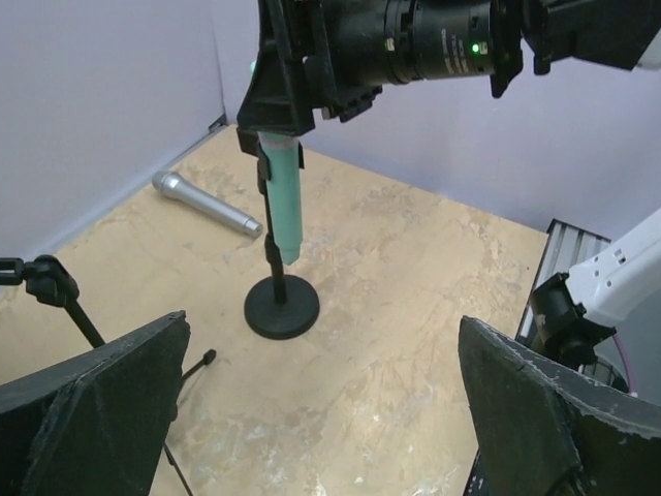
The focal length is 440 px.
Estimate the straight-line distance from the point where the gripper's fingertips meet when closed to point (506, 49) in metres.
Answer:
0.215

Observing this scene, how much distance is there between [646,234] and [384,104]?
506 mm

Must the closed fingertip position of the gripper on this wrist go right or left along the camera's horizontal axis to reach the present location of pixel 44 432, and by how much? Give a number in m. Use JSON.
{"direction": "left", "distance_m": 0.047}

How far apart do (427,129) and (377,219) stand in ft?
0.607

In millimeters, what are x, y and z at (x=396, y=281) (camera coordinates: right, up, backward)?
(104, -53, -695)

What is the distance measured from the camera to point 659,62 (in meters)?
0.261

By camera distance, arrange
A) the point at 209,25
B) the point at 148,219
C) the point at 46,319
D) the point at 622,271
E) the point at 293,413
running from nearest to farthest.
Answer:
the point at 622,271, the point at 293,413, the point at 46,319, the point at 148,219, the point at 209,25

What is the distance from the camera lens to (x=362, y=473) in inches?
19.74

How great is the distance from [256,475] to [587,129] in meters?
0.661

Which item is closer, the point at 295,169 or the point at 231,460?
the point at 295,169

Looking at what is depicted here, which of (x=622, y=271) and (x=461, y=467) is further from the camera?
(x=461, y=467)

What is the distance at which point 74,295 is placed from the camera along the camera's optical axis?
329mm

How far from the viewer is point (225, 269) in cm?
71.2

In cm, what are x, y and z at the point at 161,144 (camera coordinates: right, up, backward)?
(-33.4, 20.6, -89.3)

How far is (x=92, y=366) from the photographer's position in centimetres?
9.7

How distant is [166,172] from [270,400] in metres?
0.462

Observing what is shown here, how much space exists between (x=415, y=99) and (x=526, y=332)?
0.427 meters

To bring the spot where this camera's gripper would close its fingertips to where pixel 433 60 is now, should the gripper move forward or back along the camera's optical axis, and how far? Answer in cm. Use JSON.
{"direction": "forward", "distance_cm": 13.3}

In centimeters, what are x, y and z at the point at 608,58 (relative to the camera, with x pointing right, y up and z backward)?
(16.8, 11.4, -26.0)

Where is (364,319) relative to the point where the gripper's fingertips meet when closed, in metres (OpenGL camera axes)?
(0.052, -0.079, -0.497)

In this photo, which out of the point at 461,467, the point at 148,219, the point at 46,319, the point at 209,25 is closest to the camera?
the point at 461,467

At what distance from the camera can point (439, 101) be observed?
0.749 m

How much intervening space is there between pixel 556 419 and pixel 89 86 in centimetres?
81.0

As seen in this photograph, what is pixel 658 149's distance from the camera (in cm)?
62.0

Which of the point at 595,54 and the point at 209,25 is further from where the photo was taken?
the point at 209,25

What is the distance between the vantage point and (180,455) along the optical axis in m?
0.516

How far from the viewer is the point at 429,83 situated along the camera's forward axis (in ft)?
2.421
